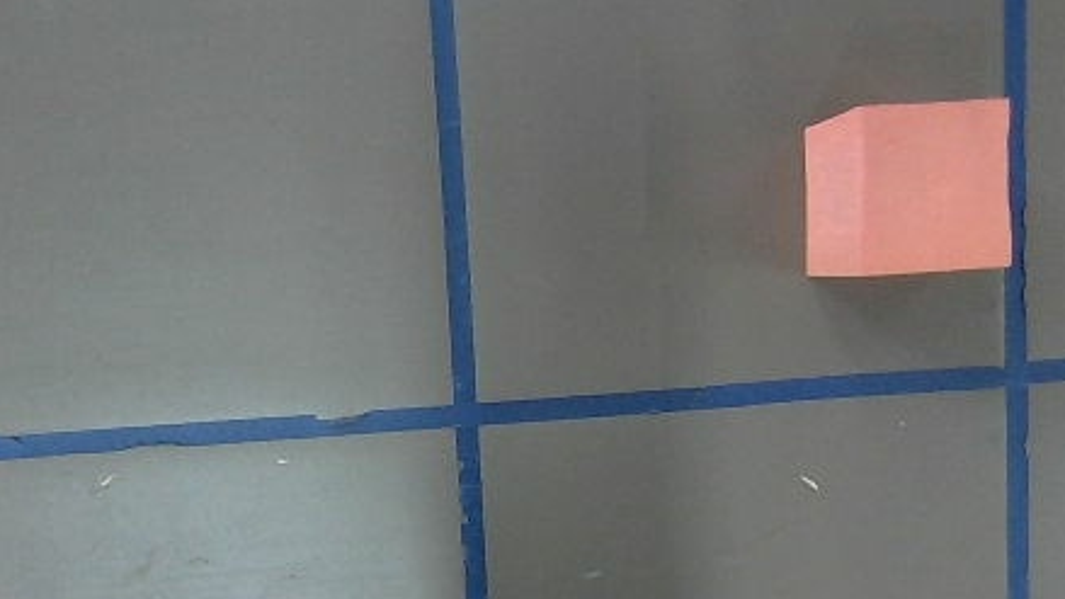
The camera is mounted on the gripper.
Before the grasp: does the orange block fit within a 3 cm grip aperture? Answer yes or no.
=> No.
